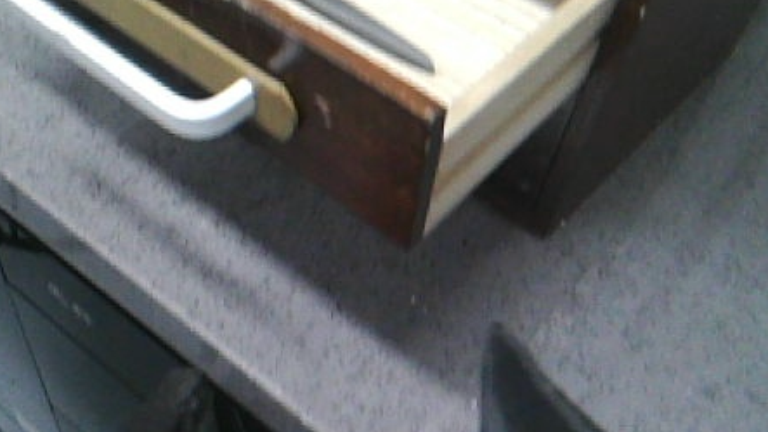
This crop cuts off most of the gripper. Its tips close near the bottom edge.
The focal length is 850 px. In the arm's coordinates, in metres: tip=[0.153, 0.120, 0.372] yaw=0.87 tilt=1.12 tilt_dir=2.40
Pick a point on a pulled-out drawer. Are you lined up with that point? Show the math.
Pulled-out drawer: at (359, 141)
Where the gripper would land if lowered vertically: below the picture
Offset right in the picture ~ 0.013 m
Offset up in the picture ~ 0.172 m
Picture right, in the arm's axes = (cos(yaw), sin(yaw)) = (cos(0.87), sin(0.87)) = (0.645, 0.764)
Picture up, in the arm's axes = (-sin(yaw), cos(yaw)) = (-0.764, 0.645)
Move = offset right * picture right + offset up * picture up = 0.013 * (0.645, 0.764) + 0.172 * (-0.764, 0.645) = (-0.123, 0.121) m
Goal = tip + move = (0.153, 0.120) + (-0.123, 0.121) = (0.030, 0.241) m
Length of the move = sqrt((-0.123)**2 + 0.121**2) = 0.173 m
Lined up (within 0.02 m)? 0.173 >= 0.02, so no
